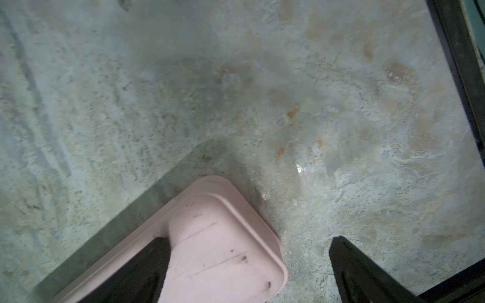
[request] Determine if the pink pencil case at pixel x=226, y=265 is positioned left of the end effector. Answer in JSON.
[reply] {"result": true}
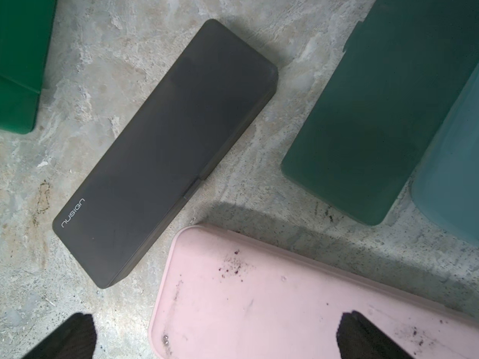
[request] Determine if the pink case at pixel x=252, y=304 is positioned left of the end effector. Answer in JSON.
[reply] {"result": false}
